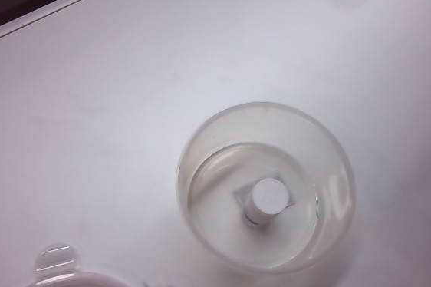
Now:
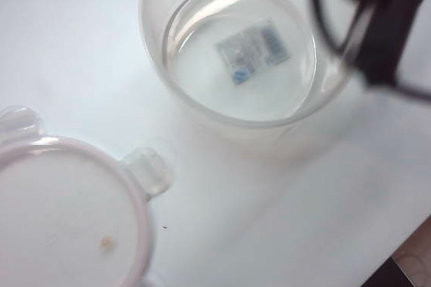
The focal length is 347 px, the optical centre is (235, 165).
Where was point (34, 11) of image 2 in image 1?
[85, 164]
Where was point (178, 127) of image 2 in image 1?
[196, 264]
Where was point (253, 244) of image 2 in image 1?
out of view
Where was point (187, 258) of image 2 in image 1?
out of view
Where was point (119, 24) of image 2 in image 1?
[154, 175]
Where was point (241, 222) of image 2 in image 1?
out of view
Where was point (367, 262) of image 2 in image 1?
out of view
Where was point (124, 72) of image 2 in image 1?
[154, 214]
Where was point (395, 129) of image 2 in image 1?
[392, 270]
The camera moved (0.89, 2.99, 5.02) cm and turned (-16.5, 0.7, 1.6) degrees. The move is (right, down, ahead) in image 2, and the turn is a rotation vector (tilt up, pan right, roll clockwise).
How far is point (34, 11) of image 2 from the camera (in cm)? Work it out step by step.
In image 1: (85, 164)
Lens distortion: small
With the camera's turn undone = (85, 164) rotated by (16.5, -0.7, -1.6) degrees = (72, 65)
Shift in y = 65 − 11 = 54 px
Pixels from centre = 65 − 165 = -100 px
Depth = (focal length × move down − pixels from centre × move ahead) ÷ shift = (347 × 2.99 − (-100) × 5.02) ÷ 54 = (1037.53 − (-502)) ÷ 54 = 1539.53 ÷ 54 = 28.5 cm
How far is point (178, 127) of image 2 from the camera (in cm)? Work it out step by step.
In image 1: (196, 264)
Lens distortion: small
With the camera's turn undone = (196, 264) rotated by (16.5, -0.7, -1.6) degrees = (195, 163)
Shift in y = 163 − 127 = 36 px
Pixels from centre = 163 − 165 = -2 px
Depth = (focal length × move down − pixels from centre × move ahead) ÷ shift = (347 × 2.99 − (-2) × 5.02) ÷ 36 = (1037.53 − (-10.04)) ÷ 36 = 1047.57 ÷ 36 = 29.1 cm
